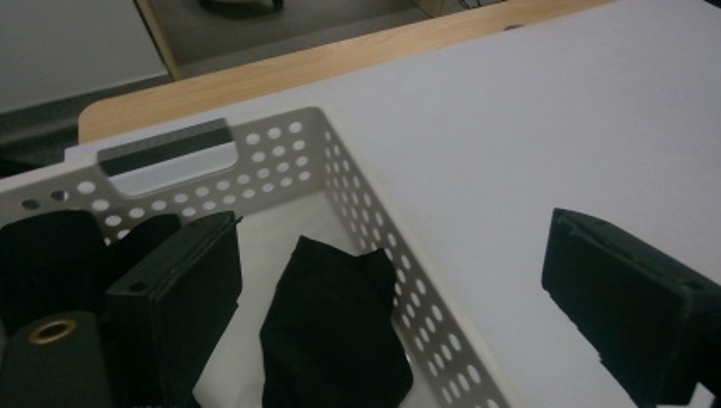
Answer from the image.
What's the distance to point (x=89, y=264) from the camera position?
Answer: 18.6 cm
What's the camera's distance to point (x=230, y=75)?
Answer: 44.0 cm
please estimate depth for point (x=509, y=391)
Answer: 14.3 cm
Is point (x=295, y=184) more in the foreground than point (x=459, y=374)? Write 1 for yes and 0 for no.
Answer: 0
